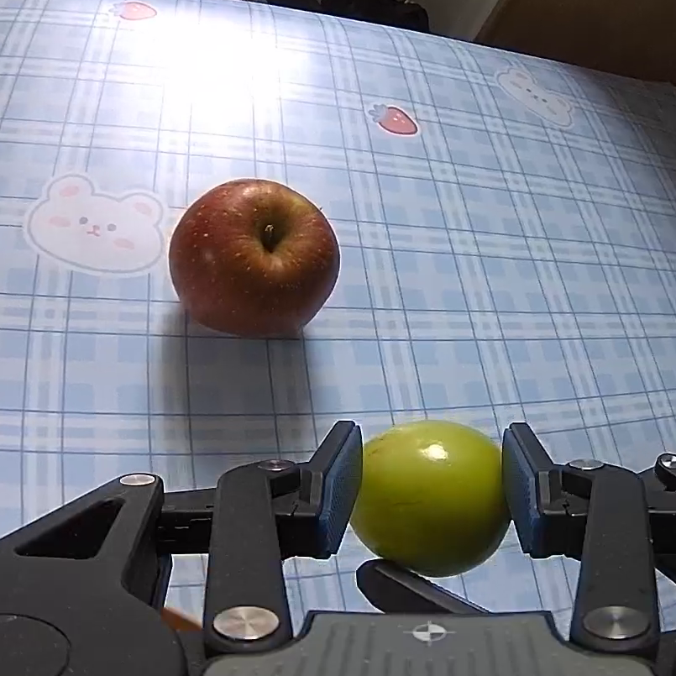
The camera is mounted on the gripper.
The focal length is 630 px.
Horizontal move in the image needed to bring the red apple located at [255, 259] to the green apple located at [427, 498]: right.
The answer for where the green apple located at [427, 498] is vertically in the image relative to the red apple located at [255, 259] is down.
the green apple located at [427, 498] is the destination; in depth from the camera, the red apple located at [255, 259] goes closer
